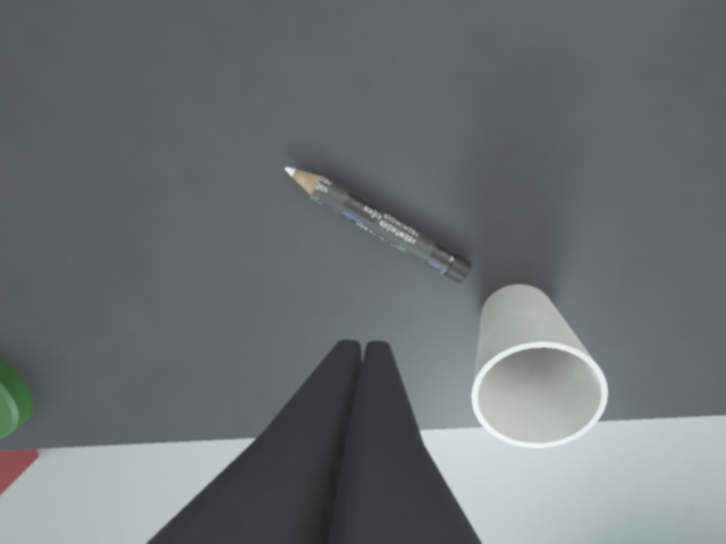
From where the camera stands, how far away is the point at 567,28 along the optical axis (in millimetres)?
271

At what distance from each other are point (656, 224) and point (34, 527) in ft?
7.008

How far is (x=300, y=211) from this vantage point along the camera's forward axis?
34.6cm

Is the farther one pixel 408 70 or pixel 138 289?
pixel 138 289

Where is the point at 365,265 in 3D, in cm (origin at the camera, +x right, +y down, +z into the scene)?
(0.2, -0.5, 35.6)

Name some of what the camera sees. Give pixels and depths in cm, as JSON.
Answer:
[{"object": "cup", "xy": [534, 377], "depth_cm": 32.7}, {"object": "marker", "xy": [382, 224], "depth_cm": 32.2}]

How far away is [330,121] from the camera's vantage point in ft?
1.037

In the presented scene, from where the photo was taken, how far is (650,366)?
35.3 cm

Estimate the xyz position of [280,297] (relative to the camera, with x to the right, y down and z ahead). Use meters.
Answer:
(-0.064, 0.020, 0.379)

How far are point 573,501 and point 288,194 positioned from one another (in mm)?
1361

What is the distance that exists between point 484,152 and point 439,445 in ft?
3.758

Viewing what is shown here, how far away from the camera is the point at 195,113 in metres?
0.329

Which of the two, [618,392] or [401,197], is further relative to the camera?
[618,392]

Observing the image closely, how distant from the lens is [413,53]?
291mm

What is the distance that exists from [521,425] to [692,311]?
158mm

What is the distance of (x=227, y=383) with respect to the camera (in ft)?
1.394

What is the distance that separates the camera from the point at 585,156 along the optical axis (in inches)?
11.74

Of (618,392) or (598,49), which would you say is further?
(618,392)
